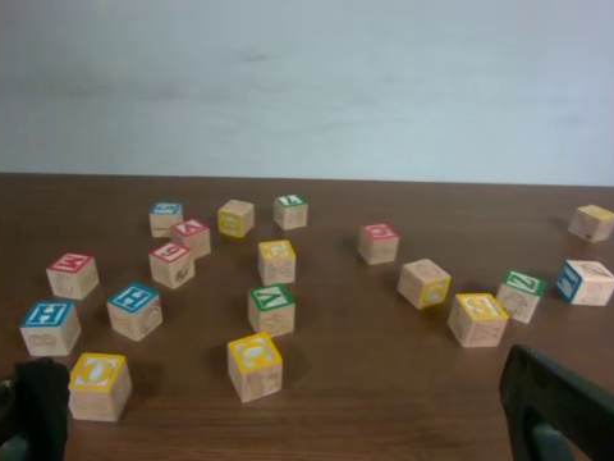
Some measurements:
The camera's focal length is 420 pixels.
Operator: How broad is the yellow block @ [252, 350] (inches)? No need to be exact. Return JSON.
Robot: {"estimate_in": 1}
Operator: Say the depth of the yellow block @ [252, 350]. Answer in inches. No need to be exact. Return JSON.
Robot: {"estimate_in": 11}
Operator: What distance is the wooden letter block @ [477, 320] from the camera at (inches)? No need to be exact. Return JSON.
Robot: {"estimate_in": 13}
